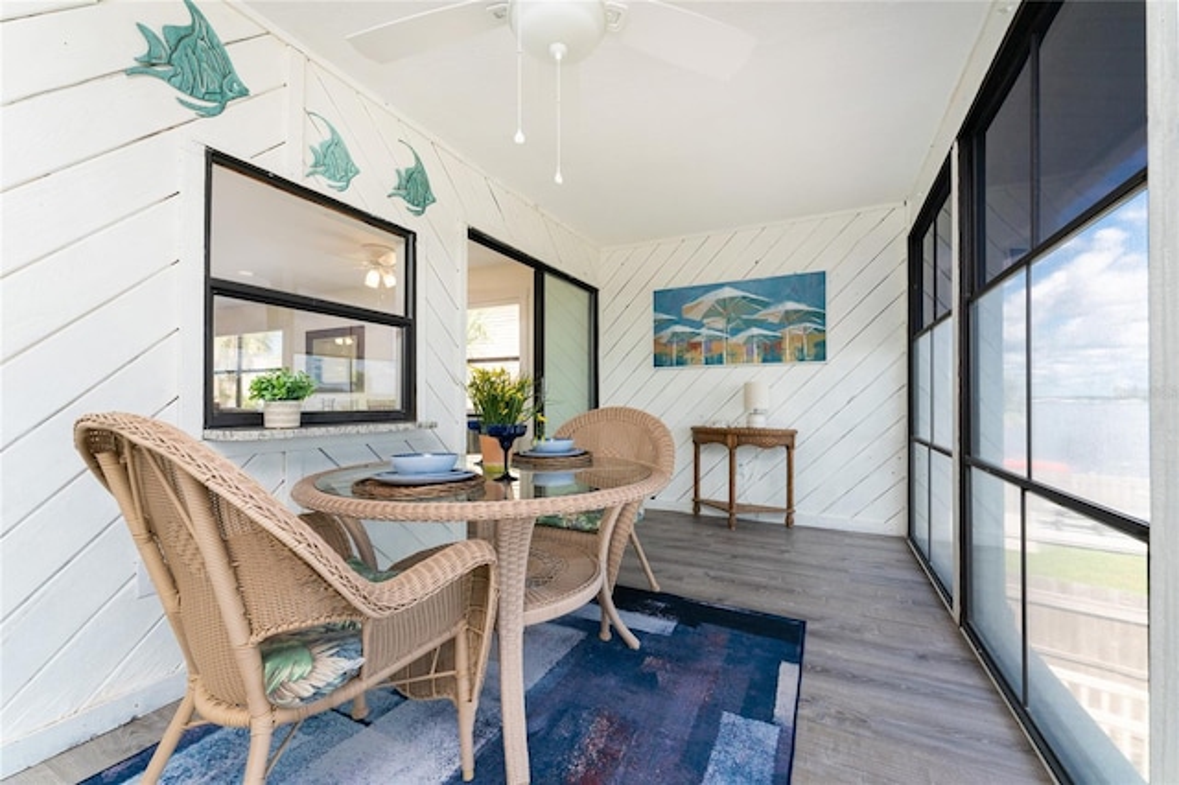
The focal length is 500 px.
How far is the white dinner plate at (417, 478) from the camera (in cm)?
146.4
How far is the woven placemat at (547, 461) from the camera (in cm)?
187.7
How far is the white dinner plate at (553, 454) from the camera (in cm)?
197.3
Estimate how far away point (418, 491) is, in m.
1.38
